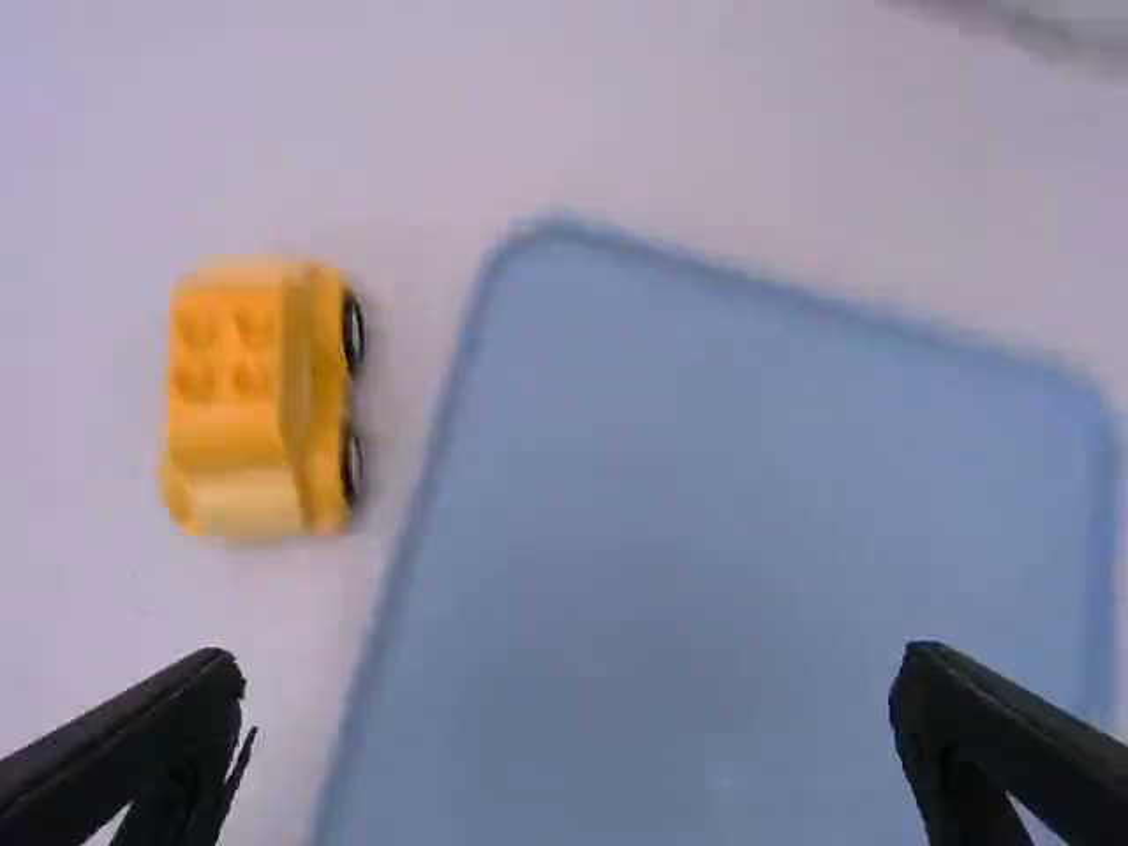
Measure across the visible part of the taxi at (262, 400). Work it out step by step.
True size ~ 5.9 cm
Edge pixels: (166, 398), (355, 403)
Size in pixels = sqrt((355 - 166)**2 + (403 - 398)**2) = 189 px
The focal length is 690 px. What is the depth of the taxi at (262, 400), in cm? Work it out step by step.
Depth = focal length * true size / size in pixels = 690 * 5.9 / 189 = 21.5 cm
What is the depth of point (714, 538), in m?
0.266
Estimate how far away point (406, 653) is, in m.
0.241
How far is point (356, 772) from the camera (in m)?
0.231
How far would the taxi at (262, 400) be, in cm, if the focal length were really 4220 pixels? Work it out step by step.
Depth = focal length * true size / size in pixels = 4220 * 5.9 / 189 = 131.7 cm
